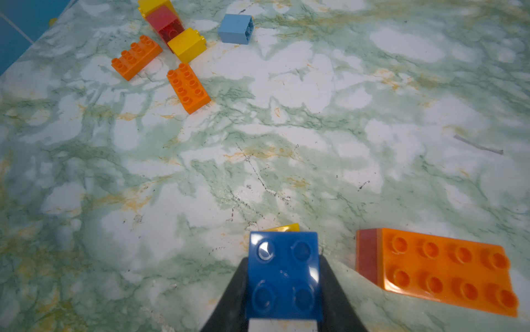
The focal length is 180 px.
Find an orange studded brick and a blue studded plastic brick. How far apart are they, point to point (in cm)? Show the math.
Orange studded brick: at (135, 58), depth ≈ 25.5 cm
Blue studded plastic brick: at (284, 270), depth ≈ 8.1 cm
Offset in the image plane ≈ 26.7 cm
Depth offset = 25.5 - 8.1 = 17.4 cm
Straight-line distance = sqrt(offset in the image plane^2 + depth offset^2) = sqrt(26.7^2 + 17.4^2) = 31.9 cm
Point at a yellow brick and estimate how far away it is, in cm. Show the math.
Location: (186, 45)
Opposite edges: (175, 54), (200, 35)
Size in the image = sqrt((200 - 175)^2 + (54 - 35)^2) = 31 px
Actual size ≈ 4.2 cm
Distance from the camera = focal length * actual size / size in the image = 180 * 4.2 / 31 = 24.4 cm
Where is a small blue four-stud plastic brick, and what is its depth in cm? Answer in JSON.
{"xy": [236, 28], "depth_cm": 25.0}
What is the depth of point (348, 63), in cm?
23.2
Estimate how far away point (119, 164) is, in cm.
21.6
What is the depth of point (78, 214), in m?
0.200
